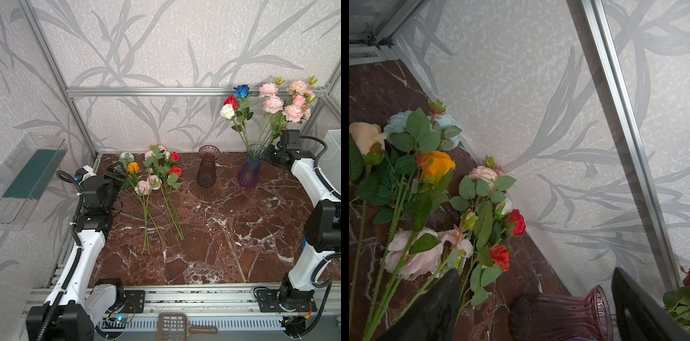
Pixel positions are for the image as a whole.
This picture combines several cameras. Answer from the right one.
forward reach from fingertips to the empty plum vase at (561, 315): 17.1 cm.
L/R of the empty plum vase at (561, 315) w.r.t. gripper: Right.
